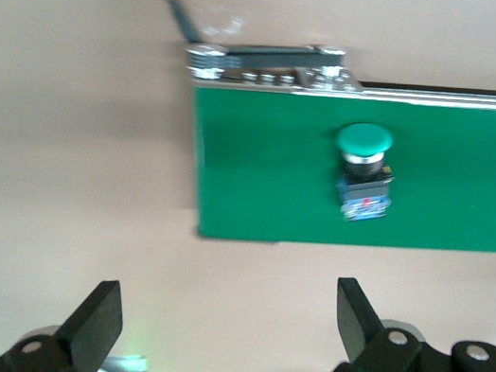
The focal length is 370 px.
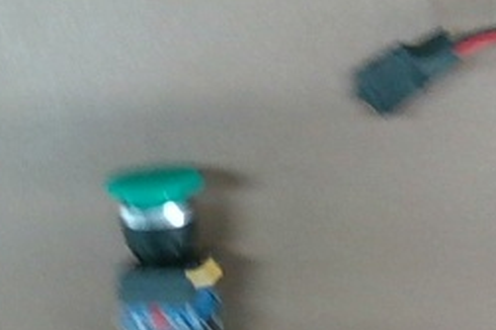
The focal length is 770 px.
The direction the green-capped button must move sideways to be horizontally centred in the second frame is right.
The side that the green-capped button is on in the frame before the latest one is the right.
